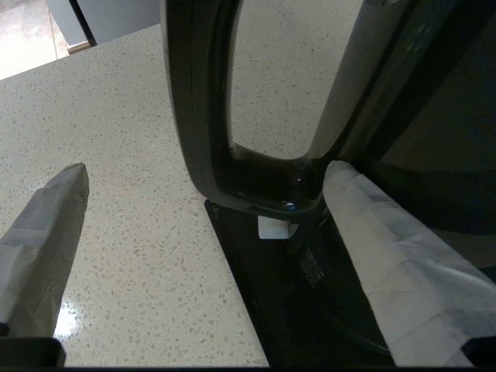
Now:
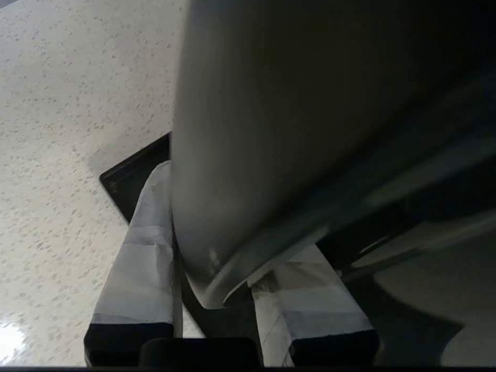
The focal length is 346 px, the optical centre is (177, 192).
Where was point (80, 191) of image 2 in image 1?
[182, 209]
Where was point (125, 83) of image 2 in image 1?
[244, 115]
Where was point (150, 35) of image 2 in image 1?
[277, 72]
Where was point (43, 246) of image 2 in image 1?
[139, 253]
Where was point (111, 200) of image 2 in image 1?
[210, 224]
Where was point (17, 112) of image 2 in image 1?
[140, 125]
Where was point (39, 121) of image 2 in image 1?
[158, 136]
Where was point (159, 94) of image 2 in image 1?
[276, 131]
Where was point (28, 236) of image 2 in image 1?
[128, 241]
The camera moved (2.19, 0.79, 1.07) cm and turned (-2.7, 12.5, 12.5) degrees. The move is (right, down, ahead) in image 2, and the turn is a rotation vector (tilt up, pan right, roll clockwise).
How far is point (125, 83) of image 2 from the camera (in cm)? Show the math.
Match in image 1: (244, 115)
Lens distortion: small
Corrected for the turn = (244, 115) rotated by (2.7, -12.5, -12.5) degrees = (149, 94)
Shift in x = 149 - 125 = 24 px
Pixels from centre = 149 - 177 = -28 px
Depth = (focal length * move right - pixels from centre * move ahead) / shift = (346 * 2.19 - (-28) * 1.07) / 24 = (757.74 - (-29.96)) / 24 = 787.7 / 24 = 32.8 cm
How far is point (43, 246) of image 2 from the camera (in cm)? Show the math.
Match in image 1: (139, 253)
Lens distortion: small
Corrected for the turn = (139, 253) rotated by (2.7, -12.5, -12.5) degrees = (74, 254)
Shift in x = 74 - 43 = 31 px
Pixels from centre = 74 - 177 = -103 px
Depth = (focal length * move right - pixels from centre * move ahead) / shift = (346 * 2.19 - (-103) * 1.07) / 31 = (757.74 - (-110.21)) / 31 = 867.95 / 31 = 28.0 cm
